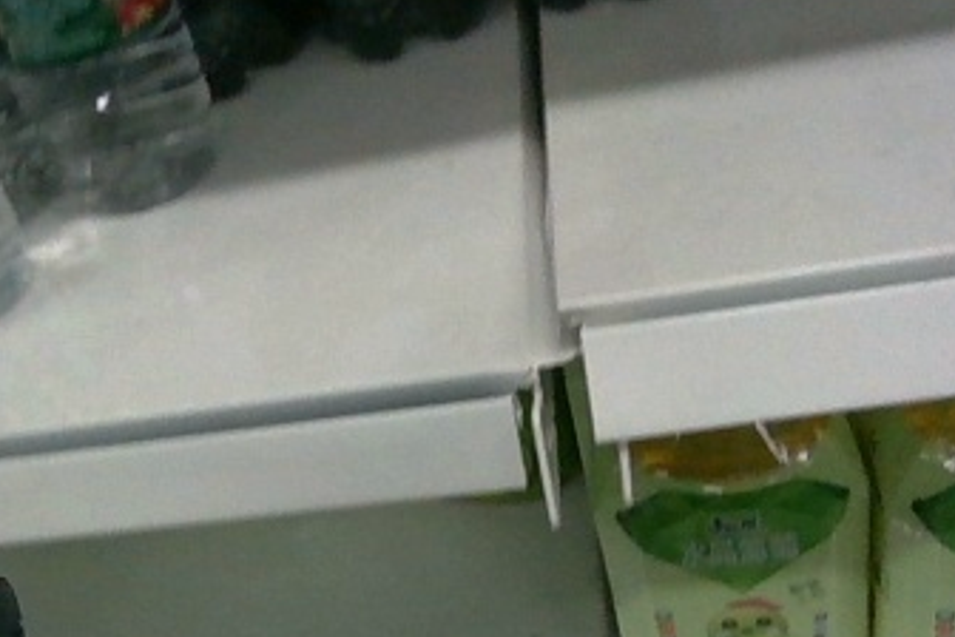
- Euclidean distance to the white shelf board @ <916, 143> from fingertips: 27.2 centimetres
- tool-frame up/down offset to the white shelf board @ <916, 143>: down 3.9 centimetres
